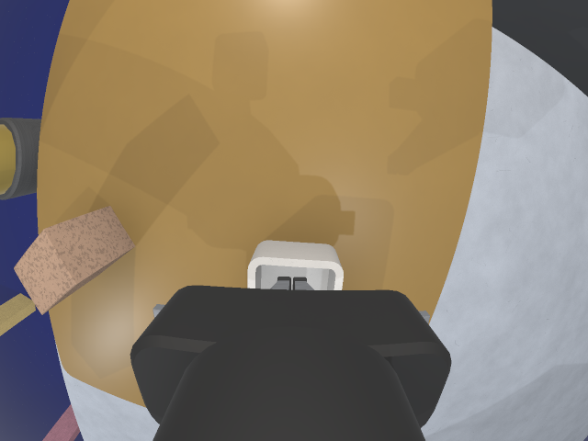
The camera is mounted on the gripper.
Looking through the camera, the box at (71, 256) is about 0.16 meters away.
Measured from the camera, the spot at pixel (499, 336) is 0.26 meters away.
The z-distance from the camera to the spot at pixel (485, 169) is 0.22 meters.
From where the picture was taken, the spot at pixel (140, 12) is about 0.19 meters away.
